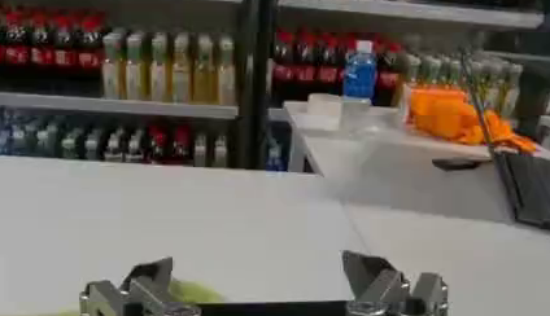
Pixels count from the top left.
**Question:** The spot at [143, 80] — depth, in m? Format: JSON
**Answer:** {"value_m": 1.351}

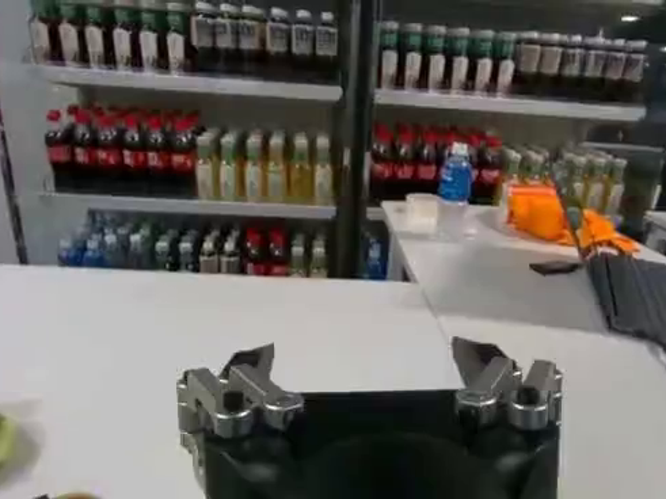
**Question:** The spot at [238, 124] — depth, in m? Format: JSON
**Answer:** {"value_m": 1.659}

